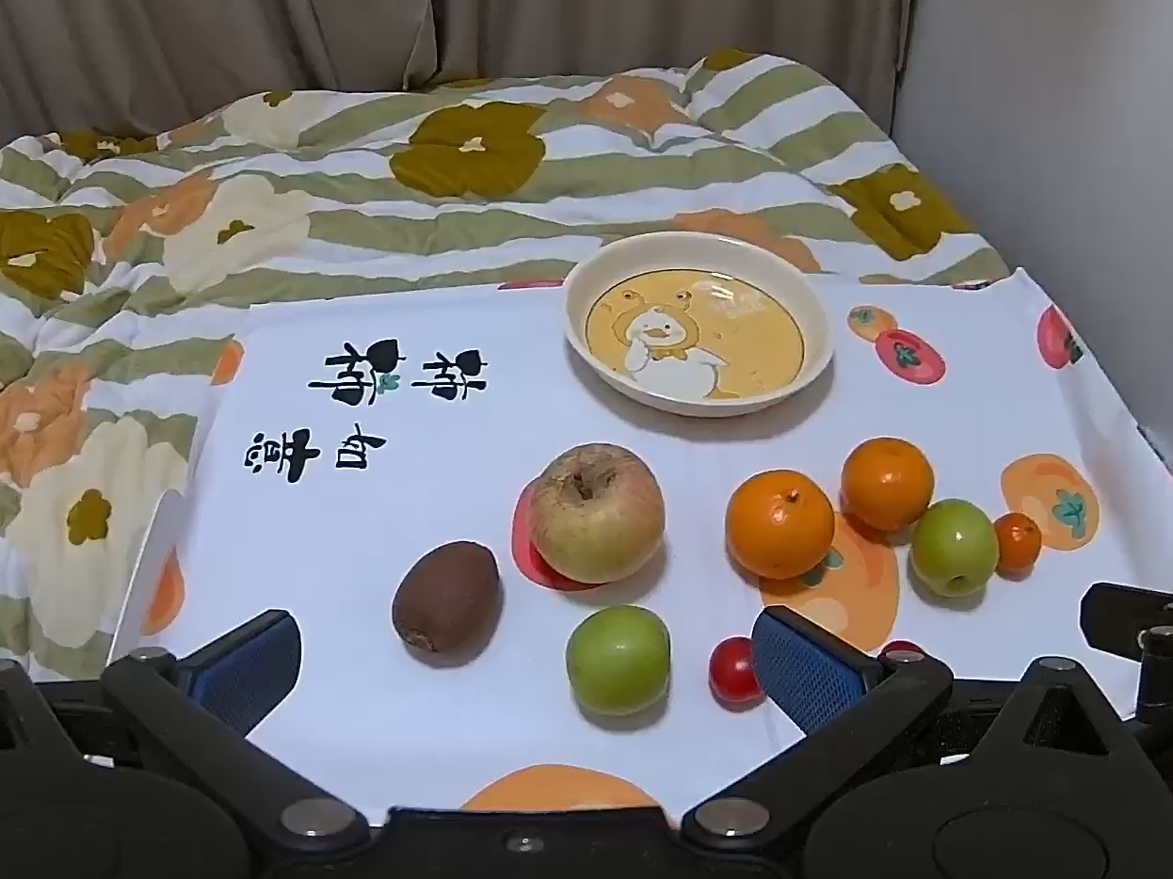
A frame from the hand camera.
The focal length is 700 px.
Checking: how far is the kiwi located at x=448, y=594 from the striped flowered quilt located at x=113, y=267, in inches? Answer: 37.9 in
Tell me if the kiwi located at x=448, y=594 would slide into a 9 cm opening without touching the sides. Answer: yes
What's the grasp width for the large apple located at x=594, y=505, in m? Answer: 0.069 m
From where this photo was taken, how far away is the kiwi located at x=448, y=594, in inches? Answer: 13.6 in
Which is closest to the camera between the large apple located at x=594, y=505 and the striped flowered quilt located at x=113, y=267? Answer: the large apple
